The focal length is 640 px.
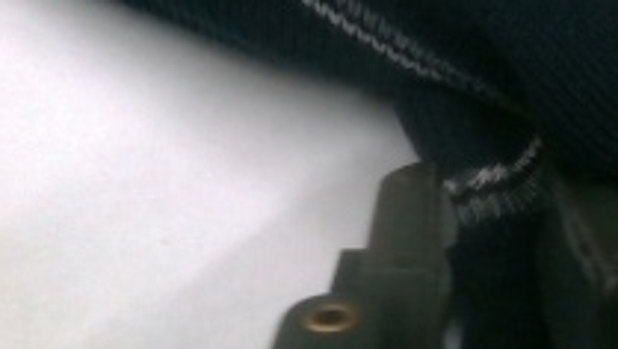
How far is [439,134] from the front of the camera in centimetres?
9.7

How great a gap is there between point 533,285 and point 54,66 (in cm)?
9.7

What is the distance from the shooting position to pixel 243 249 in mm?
115

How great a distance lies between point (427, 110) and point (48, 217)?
0.222 ft

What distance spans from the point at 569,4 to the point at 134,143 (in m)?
0.080

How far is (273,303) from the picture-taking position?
0.363 feet

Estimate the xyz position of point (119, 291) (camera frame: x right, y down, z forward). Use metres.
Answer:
(-0.030, 0.019, 0.113)

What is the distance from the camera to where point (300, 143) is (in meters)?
0.104

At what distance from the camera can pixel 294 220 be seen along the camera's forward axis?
115 mm

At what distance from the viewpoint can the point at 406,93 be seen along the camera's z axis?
3.93 inches

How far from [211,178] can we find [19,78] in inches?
1.65

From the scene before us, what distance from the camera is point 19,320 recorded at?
112 millimetres

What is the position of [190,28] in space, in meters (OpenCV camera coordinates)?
(-0.019, -0.025, 0.115)

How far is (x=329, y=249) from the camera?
0.108 metres

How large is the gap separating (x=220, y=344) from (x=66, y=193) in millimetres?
39

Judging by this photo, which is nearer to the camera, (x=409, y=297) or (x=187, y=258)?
(x=409, y=297)

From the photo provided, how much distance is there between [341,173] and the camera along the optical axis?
10.1 cm

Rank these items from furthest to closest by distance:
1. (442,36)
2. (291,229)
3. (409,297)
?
1. (291,229)
2. (442,36)
3. (409,297)

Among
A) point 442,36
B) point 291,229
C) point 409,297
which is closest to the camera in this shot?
point 409,297

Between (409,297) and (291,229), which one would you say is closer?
(409,297)

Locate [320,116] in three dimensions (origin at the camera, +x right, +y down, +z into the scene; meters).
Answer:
(0.002, -0.009, 0.107)

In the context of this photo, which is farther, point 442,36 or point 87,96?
point 87,96
